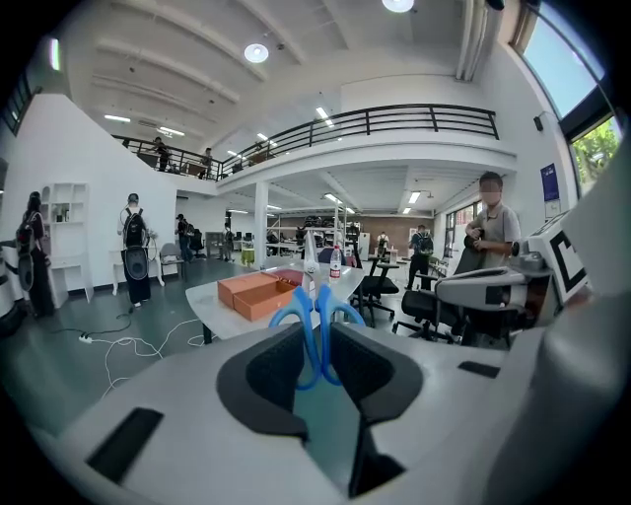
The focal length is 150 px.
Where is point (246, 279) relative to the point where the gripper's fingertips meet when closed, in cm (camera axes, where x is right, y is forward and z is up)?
(-32.6, 53.4, -7.4)

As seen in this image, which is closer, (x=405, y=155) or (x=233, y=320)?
(x=233, y=320)

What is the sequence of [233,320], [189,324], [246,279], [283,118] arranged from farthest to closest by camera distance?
[283,118]
[189,324]
[246,279]
[233,320]

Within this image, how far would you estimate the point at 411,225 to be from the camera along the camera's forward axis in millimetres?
5259

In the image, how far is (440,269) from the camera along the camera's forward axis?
4596 mm

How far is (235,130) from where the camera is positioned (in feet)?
12.276

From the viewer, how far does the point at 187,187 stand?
3.450 m

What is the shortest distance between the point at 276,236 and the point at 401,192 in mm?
3939

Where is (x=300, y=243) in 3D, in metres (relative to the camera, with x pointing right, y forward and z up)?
(-0.381, 3.536, 0.214)

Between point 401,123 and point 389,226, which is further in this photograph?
point 389,226

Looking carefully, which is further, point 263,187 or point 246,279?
point 263,187

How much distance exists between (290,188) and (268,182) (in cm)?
117.8

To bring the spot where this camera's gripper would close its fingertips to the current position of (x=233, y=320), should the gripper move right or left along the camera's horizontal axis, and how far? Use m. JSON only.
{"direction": "left", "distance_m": 0.282}

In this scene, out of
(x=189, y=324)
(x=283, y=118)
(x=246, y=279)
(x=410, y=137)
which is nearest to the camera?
(x=246, y=279)

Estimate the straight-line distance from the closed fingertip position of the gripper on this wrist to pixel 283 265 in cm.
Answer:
122.8

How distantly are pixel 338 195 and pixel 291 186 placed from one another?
5.140ft

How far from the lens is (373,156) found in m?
2.207

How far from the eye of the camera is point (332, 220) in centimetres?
293.1

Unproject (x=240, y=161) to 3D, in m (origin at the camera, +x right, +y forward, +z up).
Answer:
(-2.427, 4.028, 2.905)

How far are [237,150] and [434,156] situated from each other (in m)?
5.592

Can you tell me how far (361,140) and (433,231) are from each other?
5.104m

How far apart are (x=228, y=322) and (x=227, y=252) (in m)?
5.391

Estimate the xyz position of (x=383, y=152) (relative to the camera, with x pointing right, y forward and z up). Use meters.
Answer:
(1.127, 2.116, 1.684)

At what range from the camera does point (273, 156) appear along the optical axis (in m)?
3.459

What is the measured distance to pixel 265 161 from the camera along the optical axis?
126.46 inches

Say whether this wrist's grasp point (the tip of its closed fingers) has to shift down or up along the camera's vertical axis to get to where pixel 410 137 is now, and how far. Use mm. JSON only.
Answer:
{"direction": "up", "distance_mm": 1904}

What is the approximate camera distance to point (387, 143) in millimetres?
2013
